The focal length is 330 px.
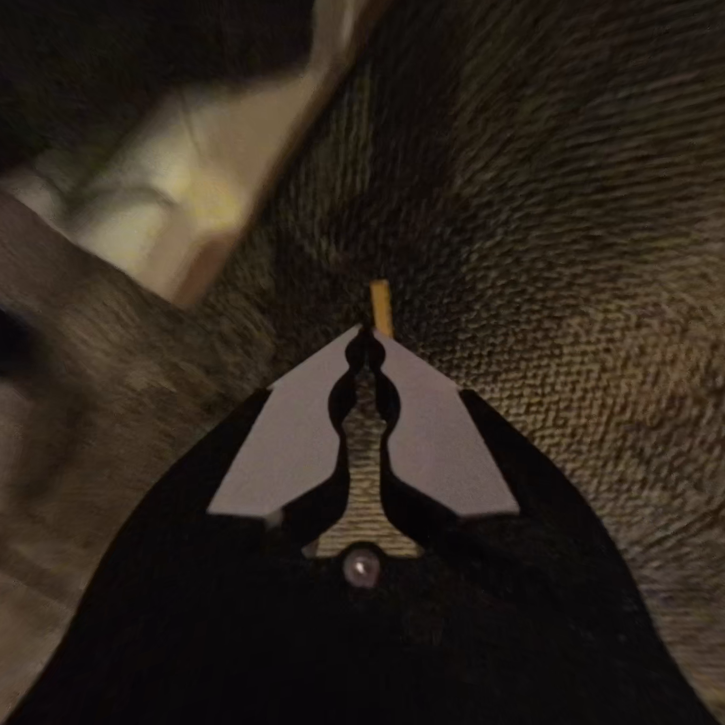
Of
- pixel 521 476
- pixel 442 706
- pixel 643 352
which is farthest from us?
pixel 643 352

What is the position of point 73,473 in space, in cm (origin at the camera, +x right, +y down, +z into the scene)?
(-27.1, 10.4, 31.7)

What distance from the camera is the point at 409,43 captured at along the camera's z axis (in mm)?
190

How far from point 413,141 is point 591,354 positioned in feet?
0.588

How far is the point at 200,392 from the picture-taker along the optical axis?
0.894 feet

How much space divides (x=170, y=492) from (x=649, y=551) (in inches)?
12.50

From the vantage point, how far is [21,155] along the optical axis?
0.147 meters

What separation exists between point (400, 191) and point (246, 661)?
22.8 cm

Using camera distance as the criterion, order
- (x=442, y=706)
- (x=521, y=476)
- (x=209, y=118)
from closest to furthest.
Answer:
(x=442, y=706) < (x=521, y=476) < (x=209, y=118)

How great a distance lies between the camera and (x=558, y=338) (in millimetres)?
212

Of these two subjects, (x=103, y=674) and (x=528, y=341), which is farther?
(x=528, y=341)

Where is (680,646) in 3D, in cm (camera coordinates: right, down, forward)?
(24.1, 21.5, 24.0)

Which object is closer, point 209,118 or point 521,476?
point 521,476

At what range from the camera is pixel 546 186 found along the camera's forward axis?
0.648 feet

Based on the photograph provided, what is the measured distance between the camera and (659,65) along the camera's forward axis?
0.175m

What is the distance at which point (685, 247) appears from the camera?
0.190 m

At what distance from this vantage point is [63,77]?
0.131 metres

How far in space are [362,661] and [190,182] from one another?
242 millimetres

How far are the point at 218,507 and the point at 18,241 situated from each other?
0.347 meters

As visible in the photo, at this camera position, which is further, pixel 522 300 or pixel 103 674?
pixel 522 300

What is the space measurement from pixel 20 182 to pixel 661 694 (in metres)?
0.302

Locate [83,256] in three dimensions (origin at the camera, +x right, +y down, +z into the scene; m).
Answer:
(-0.219, -0.084, 0.264)

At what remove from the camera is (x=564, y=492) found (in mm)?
67
